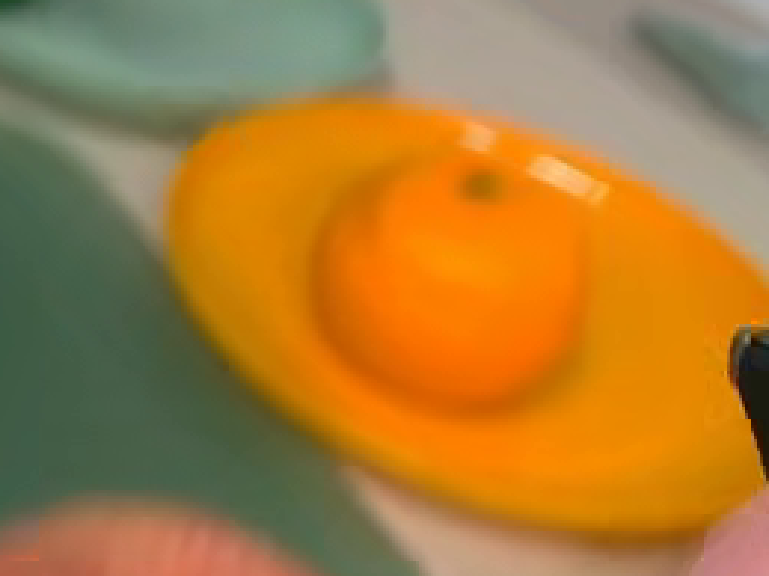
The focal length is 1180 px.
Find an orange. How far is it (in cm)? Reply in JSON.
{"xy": [449, 262], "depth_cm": 31.0}
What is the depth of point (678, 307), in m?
0.37
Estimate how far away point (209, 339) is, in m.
0.31
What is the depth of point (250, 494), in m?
0.27
